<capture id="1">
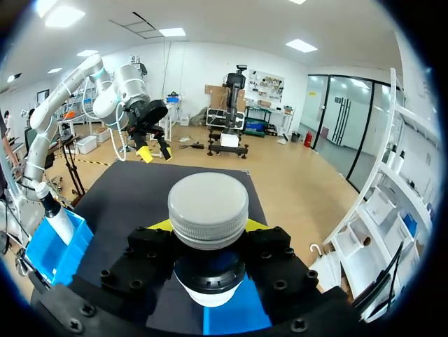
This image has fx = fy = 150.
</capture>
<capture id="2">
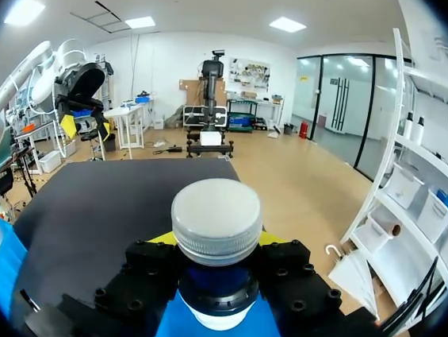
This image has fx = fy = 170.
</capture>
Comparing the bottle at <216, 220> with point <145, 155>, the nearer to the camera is the bottle at <216, 220>.
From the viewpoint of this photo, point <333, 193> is 1.80 m away.
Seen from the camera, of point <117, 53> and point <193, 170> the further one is point <117, 53>.
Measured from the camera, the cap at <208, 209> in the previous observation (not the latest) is 0.07 m away.
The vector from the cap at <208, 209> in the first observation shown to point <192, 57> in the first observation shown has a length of 4.41 m.
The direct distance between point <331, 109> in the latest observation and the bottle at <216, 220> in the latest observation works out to 4.18 m.
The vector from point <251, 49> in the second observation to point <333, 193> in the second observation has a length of 3.88 m.
